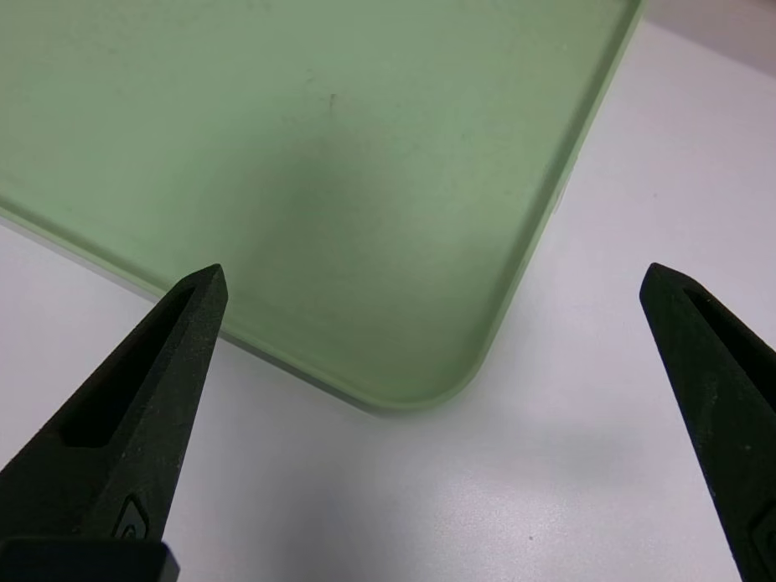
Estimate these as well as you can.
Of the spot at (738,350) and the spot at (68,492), the spot at (68,492) is higher.
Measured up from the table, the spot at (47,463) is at 0.154 meters.
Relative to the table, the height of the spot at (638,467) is 0.000 meters.
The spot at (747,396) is 0.142 meters above the table.
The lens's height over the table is 0.223 meters.
